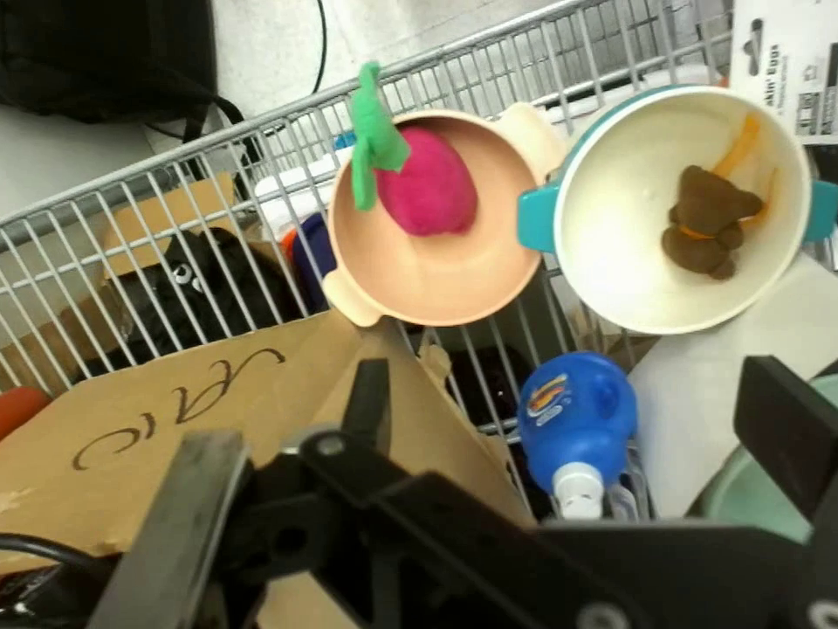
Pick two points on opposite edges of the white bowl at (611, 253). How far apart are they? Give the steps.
Real size ≈ 12.2 cm
Edges: (683, 87), (683, 333)
Size in the image = 333 - 87 = 246 px
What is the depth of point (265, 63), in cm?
108.4
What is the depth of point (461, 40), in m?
0.351
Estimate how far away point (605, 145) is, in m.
0.327
